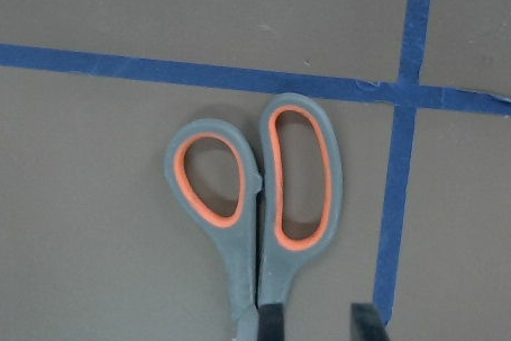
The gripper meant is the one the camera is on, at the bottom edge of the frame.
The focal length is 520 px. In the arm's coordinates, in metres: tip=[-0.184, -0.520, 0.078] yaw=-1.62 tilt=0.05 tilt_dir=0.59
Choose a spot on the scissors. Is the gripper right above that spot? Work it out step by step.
Scissors: pixel (284, 254)
Spot straight below the gripper: (310, 264)
Gap right in the picture ≈ -0.011 m
Gap up in the picture ≈ 0.005 m
Picture right, in the arm's axes = (cos(yaw), sin(yaw)) = (cos(-1.62), sin(-1.62)) = (-0.049, -0.999)
Picture up, in the arm's axes = (-sin(yaw), cos(yaw)) = (0.999, -0.049)
Move = gap right × picture right + gap up × picture up = -0.011 × (-0.049, -0.999) + 0.005 × (0.999, -0.049) = (0.006, 0.011) m
Target = tip + move = (-0.184, -0.520) + (0.006, 0.011) = (-0.178, -0.509) m
Distance to move = √(0.006² + 0.011²) = 0.013 m
Lined up (within 0.02 m)? 0.013 < 0.02, so yes
